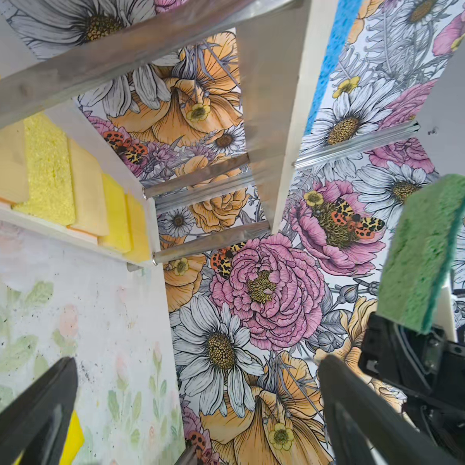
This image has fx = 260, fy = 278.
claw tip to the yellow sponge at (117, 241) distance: 34.1 cm
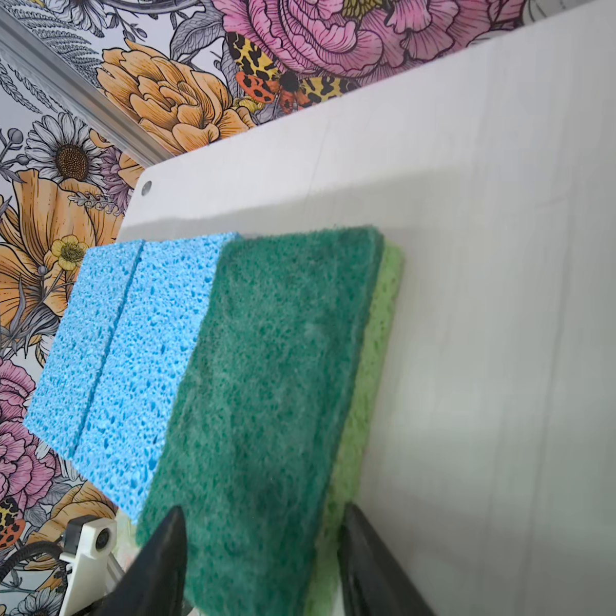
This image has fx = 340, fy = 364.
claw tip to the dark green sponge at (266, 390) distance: 3.4 cm
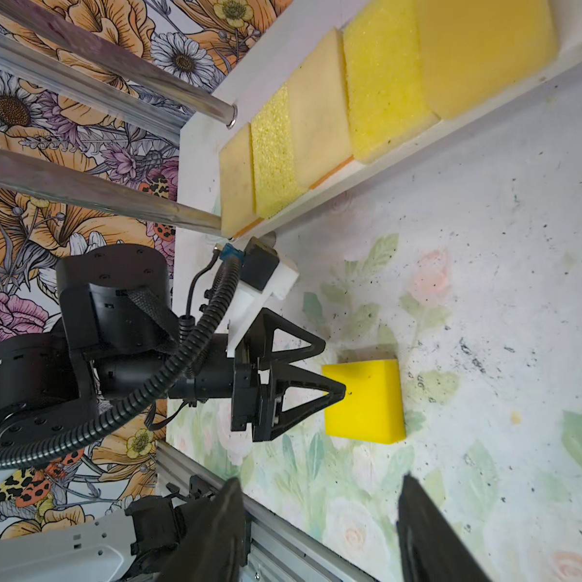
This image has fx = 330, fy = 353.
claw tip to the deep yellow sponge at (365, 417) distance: 23.0 cm
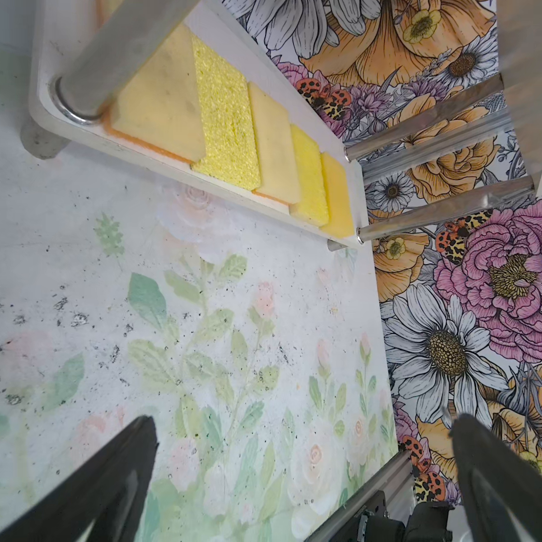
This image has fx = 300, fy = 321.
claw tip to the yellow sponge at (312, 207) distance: 32.0 cm
